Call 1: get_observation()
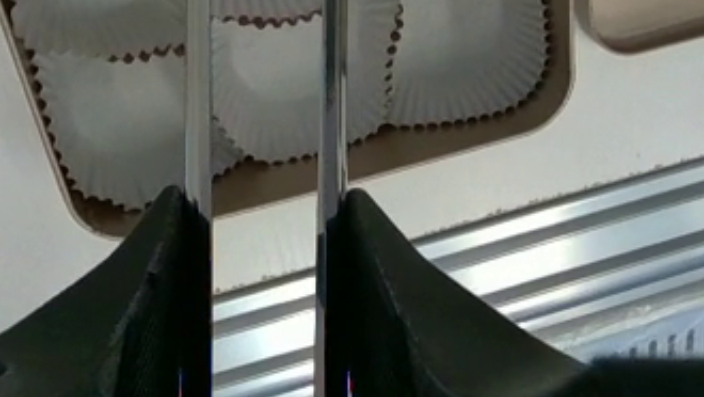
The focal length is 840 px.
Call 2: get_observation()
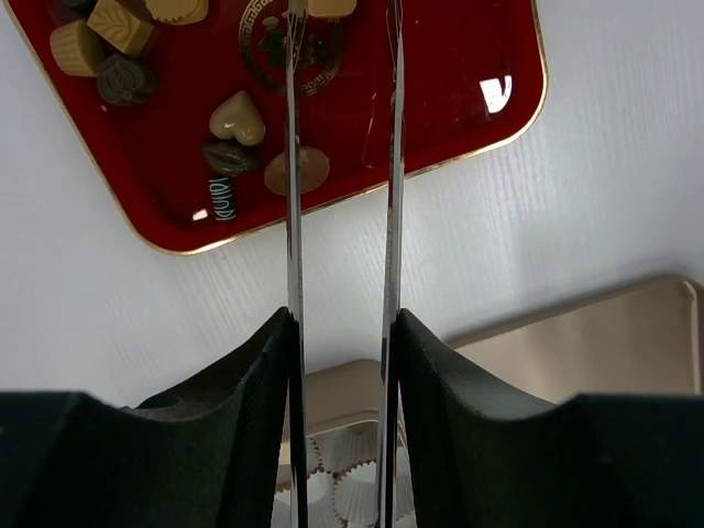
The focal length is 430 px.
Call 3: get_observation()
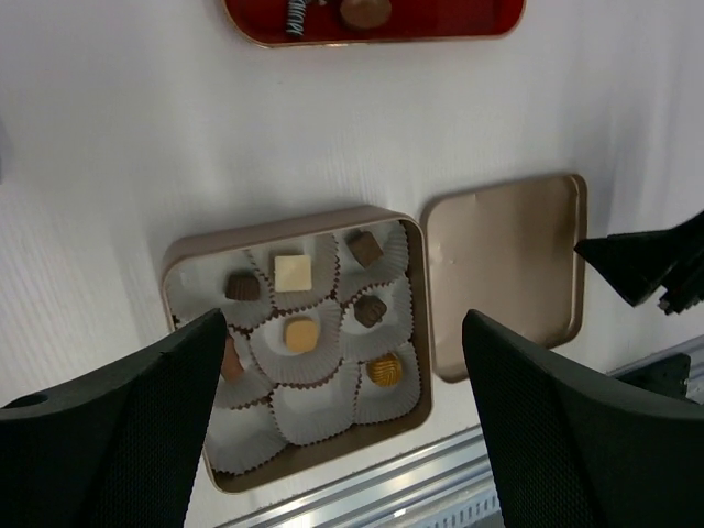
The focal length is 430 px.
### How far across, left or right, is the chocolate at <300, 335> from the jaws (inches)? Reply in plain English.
Taken left-right from the claw, the chocolate at <300, 335> is located 1.5 inches left.

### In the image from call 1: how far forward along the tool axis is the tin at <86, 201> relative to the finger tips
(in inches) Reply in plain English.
The forward distance from the fingertips along the gripper's pointing direction to the tin at <86, 201> is 3.2 inches.

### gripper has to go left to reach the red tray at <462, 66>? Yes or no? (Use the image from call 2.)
No

